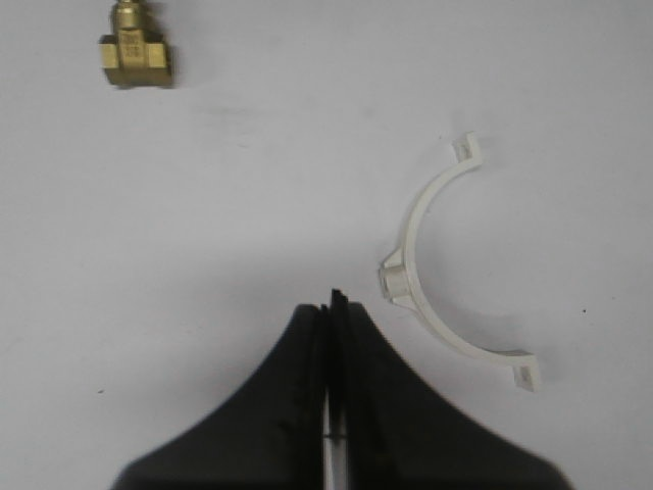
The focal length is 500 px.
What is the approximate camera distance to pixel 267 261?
11.35 inches

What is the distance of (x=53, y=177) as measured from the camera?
0.280 m

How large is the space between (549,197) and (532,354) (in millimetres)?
97

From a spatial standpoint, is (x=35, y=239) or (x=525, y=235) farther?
(x=525, y=235)

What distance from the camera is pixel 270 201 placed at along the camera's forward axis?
29.3 centimetres

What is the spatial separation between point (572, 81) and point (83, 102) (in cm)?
29.7

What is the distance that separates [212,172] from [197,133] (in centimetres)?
2.5

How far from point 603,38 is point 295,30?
199mm

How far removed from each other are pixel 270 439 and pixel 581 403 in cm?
28.7

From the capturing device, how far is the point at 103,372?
270mm

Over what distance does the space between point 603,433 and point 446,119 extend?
20.6 centimetres

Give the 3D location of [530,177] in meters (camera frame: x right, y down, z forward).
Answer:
(0.125, -0.028, 0.310)

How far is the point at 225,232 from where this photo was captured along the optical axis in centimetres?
28.8

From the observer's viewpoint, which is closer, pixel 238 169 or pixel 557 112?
pixel 238 169

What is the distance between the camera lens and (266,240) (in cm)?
29.0

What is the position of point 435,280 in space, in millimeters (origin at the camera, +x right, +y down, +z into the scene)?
(64, 34, 297)

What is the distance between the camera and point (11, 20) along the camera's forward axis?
0.288m

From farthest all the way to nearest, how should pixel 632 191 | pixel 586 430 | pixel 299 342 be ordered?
pixel 632 191 > pixel 586 430 > pixel 299 342

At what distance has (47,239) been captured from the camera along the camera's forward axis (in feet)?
0.904

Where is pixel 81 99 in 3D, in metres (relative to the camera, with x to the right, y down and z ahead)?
(-0.140, -0.070, 0.287)

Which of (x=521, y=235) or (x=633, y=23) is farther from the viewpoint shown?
(x=633, y=23)

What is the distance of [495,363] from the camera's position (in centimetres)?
27.8

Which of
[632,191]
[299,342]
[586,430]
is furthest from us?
[632,191]
